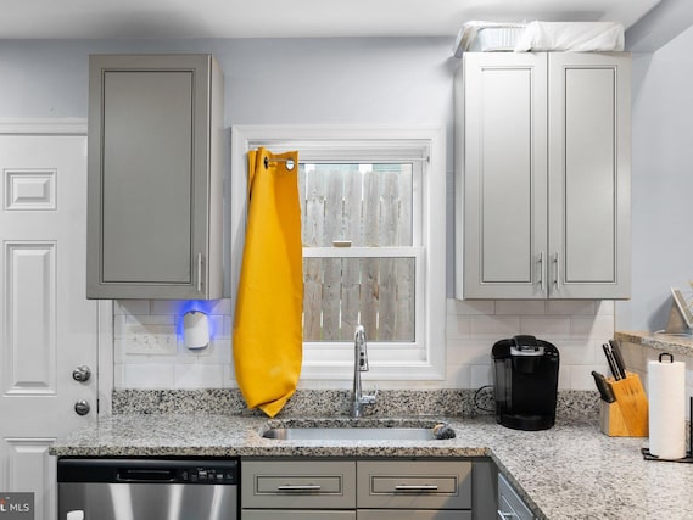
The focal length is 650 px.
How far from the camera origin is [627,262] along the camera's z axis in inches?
100

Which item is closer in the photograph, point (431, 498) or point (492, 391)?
point (431, 498)

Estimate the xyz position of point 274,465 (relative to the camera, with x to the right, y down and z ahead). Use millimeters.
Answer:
(-253, 725, 2294)

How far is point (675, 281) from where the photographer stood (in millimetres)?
2780

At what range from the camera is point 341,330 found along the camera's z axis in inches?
118

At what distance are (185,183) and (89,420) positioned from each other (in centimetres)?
114

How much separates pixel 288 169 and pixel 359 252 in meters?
0.50

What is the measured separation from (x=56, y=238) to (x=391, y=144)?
1.52m

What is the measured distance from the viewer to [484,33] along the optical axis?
8.45 ft

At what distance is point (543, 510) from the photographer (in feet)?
5.33

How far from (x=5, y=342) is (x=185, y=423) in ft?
2.98

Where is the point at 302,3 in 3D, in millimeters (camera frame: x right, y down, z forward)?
(-167, -980, 2485)

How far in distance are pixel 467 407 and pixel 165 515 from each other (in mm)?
1304

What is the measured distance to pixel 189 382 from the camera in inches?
112

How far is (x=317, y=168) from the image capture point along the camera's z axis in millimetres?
3024

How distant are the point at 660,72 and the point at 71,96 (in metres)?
2.55

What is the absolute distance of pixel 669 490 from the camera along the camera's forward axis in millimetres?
1814

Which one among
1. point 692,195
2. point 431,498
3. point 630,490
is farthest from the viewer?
point 692,195

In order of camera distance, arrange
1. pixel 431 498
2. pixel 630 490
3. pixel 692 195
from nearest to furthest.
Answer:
1. pixel 630 490
2. pixel 431 498
3. pixel 692 195

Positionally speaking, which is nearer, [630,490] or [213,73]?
[630,490]

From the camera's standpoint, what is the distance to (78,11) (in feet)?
8.40

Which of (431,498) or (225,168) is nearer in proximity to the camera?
(431,498)

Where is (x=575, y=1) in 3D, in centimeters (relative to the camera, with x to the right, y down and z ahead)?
(87, -99, 250)
